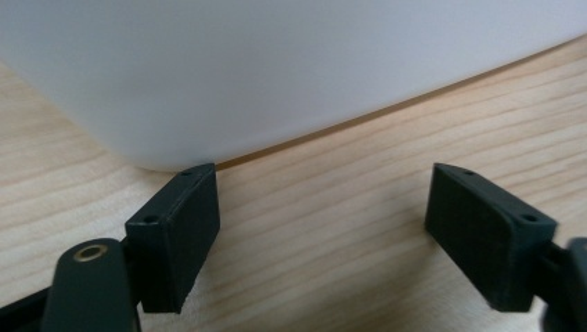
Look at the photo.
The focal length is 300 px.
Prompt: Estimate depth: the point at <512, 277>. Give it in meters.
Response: 0.062m.

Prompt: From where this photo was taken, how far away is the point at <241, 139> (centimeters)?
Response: It's about 9.0cm away.

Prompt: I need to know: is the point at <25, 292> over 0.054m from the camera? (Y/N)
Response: Y

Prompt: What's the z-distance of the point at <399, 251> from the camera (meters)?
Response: About 0.100m from the camera.

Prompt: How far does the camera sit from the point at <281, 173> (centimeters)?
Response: 11.4cm.

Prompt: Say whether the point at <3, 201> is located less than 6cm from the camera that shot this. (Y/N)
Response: N

